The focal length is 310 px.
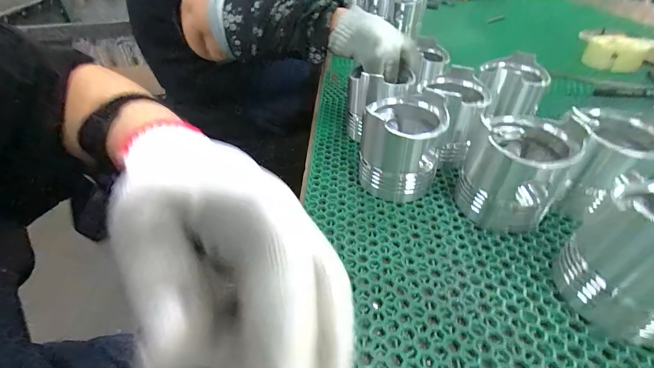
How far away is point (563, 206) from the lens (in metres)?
0.31

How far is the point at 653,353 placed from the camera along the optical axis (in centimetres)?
21.2

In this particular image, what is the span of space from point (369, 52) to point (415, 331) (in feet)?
1.05

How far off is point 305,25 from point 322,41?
0.102ft

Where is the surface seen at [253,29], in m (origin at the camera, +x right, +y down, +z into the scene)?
(-0.106, -0.223, 0.440)

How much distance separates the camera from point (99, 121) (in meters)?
0.21

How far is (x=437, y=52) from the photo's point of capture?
0.46 meters

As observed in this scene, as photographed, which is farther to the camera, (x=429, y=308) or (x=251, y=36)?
(x=251, y=36)

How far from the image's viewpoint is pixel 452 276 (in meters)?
0.26

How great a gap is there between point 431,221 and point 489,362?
130 millimetres

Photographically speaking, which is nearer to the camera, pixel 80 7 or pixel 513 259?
pixel 513 259

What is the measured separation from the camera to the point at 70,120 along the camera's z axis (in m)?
0.23

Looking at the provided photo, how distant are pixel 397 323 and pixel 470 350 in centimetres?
5.2

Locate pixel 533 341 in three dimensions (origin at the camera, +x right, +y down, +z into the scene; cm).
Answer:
(14.8, 11.3, 21.9)

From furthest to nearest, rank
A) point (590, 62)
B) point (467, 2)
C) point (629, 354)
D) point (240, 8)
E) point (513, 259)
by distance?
point (467, 2) > point (590, 62) > point (240, 8) > point (513, 259) > point (629, 354)

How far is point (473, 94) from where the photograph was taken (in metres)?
0.36

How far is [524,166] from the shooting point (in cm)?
25.8

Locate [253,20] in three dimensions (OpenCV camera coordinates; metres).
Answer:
(-0.107, -0.239, 0.446)

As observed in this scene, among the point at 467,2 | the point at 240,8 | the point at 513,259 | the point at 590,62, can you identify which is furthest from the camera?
the point at 467,2

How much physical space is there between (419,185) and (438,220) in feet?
0.13

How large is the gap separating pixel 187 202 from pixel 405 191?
0.813 ft

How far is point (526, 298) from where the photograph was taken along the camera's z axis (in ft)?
0.80

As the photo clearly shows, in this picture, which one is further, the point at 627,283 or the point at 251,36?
the point at 251,36
